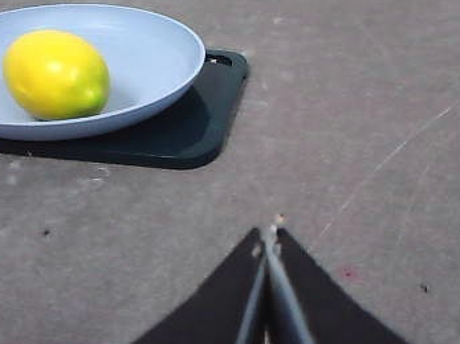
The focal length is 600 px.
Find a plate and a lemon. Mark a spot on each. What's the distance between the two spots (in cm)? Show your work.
Plate: at (153, 56), depth ≈ 47.4 cm
Lemon: at (55, 70), depth ≈ 36.7 cm
Difference across the image ≈ 4.5 cm
Depth difference = 47.4 - 36.7 = 10.7 cm
Total distance = √(difference across the image² + depth difference²) = √(4.5² + 10.7²) = 11.6 cm
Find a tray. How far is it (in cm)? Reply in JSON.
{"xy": [184, 136], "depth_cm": 39.5}
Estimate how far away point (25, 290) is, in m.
0.285
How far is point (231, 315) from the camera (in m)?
0.090
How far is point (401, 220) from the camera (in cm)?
33.8
